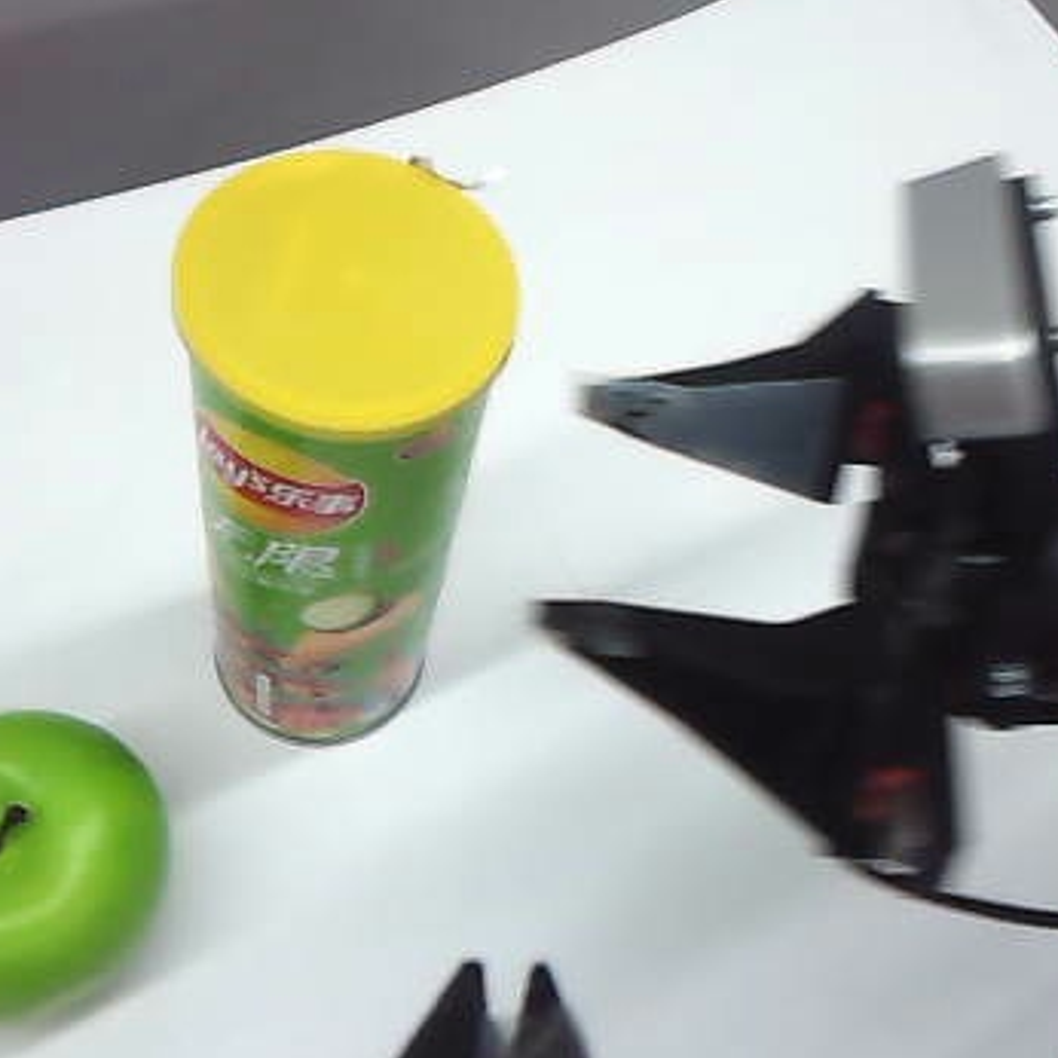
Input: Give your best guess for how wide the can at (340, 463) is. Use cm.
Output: 6.1 cm
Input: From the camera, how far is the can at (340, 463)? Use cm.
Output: 29.3 cm
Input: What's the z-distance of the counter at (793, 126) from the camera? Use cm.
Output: 63.7 cm
